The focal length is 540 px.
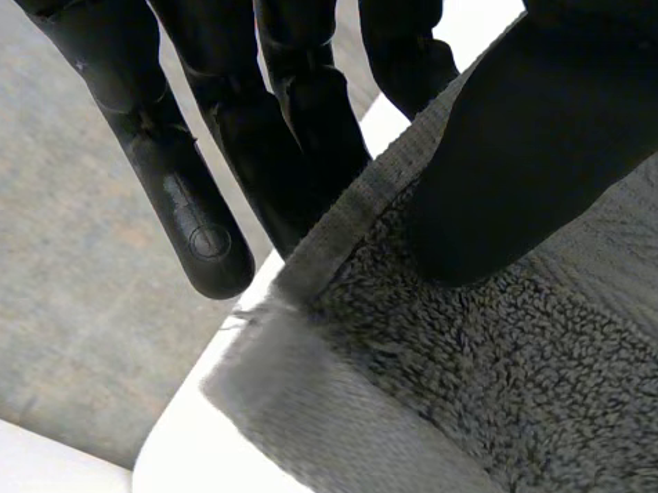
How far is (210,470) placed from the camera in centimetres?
49.9

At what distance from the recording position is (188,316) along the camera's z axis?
69.1cm

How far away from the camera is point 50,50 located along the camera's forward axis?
0.61 m

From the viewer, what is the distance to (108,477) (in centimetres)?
63.2

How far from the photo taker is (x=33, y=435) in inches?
24.64

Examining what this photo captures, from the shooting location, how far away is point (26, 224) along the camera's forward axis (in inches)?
24.53

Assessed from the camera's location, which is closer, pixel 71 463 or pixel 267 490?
pixel 267 490

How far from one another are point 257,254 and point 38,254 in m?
0.24

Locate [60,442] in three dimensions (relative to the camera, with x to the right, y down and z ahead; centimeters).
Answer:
(-32.4, 23.8, 66.6)

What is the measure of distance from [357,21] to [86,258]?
442 mm

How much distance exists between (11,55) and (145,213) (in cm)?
20.3

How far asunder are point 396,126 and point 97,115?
1.087 ft

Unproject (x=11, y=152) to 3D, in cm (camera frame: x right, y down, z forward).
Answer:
(-33.5, -9.9, 60.9)

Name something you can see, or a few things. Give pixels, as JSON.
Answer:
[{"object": "towel", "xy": [553, 402]}]

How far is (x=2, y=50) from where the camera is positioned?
59.6cm

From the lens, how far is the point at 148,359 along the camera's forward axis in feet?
2.24

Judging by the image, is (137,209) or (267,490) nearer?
(267,490)
